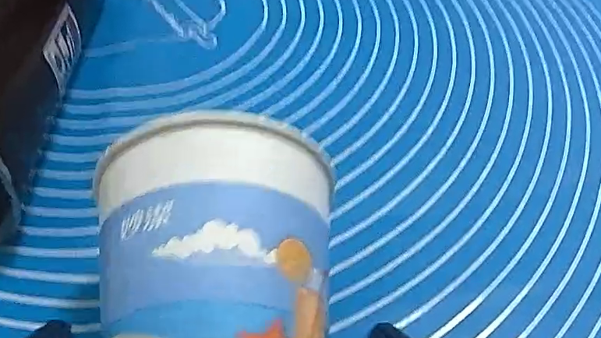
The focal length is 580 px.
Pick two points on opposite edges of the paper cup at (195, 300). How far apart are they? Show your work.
Actual span ≈ 5.2 cm
Opposite edges: (100, 303), (327, 298)
Apparent span = √((327 - 100)² + (303 - 298)²) = 227 px
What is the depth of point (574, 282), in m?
0.182
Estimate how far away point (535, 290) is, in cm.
18.2
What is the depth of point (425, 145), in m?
0.232
